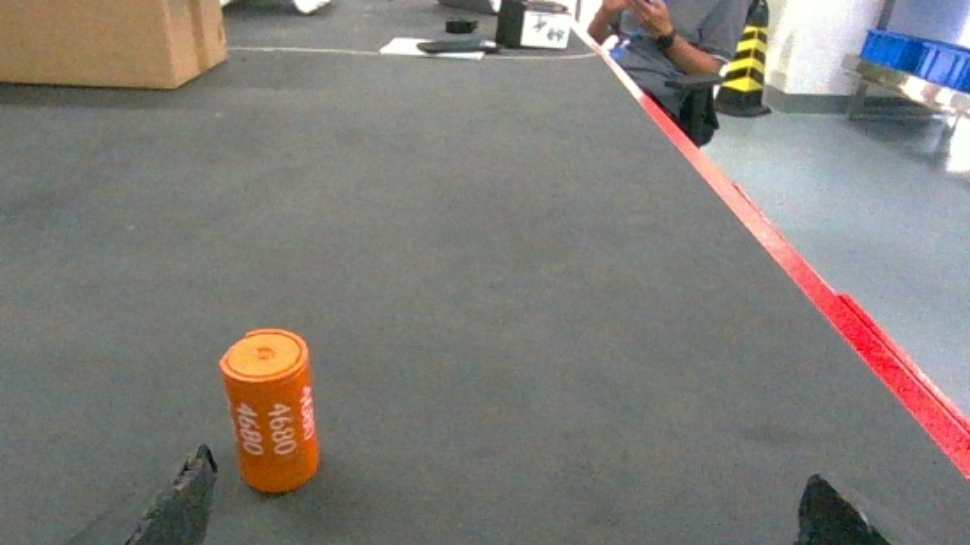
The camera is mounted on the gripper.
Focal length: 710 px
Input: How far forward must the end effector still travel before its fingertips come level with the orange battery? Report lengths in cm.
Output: 21.6 cm.
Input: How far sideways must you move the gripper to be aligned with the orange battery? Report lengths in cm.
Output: 8.7 cm to the left.
